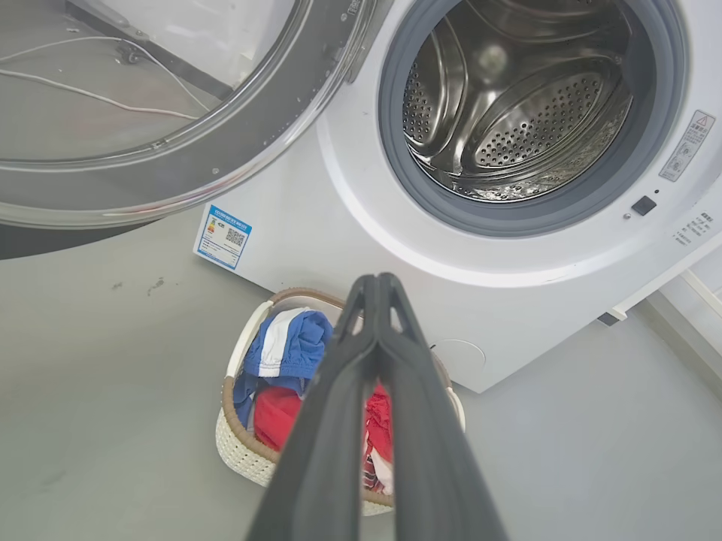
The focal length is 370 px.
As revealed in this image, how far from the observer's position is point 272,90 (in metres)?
0.30

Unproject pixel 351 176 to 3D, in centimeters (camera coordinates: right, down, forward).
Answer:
(-1.3, -13.1, 51.0)

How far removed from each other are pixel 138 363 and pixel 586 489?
866 mm

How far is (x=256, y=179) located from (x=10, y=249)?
0.29m

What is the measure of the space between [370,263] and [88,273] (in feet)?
1.39

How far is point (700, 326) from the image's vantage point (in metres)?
1.48

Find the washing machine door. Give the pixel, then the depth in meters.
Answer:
(141, 180), 0.272 meters

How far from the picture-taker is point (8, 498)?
38.9 centimetres

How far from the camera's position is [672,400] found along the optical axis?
1133 millimetres

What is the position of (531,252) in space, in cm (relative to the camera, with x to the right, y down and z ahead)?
(25.0, -2.7, 52.3)

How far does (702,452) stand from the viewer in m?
1.01

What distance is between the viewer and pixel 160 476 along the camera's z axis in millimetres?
458

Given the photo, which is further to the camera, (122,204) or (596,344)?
(596,344)

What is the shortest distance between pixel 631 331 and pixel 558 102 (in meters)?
1.06

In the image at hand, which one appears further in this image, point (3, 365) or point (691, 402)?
point (691, 402)

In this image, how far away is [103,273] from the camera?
0.59 meters

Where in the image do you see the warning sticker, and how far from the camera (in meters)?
(688, 145), 0.388 meters

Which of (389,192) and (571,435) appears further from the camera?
(571,435)

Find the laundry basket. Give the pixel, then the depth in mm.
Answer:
(235, 451), 414 mm

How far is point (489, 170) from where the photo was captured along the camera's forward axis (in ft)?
2.75
